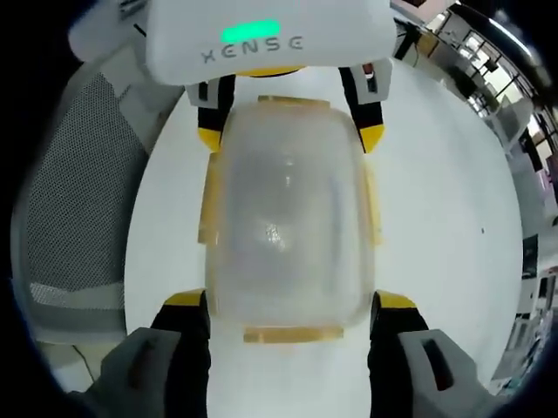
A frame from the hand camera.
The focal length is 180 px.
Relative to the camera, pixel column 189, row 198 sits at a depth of 180mm.
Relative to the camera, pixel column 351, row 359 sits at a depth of 149mm.
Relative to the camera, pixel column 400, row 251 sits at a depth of 184mm.
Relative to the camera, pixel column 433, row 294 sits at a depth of 173mm.
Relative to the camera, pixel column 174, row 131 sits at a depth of 201mm.
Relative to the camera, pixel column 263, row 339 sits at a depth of 95mm.
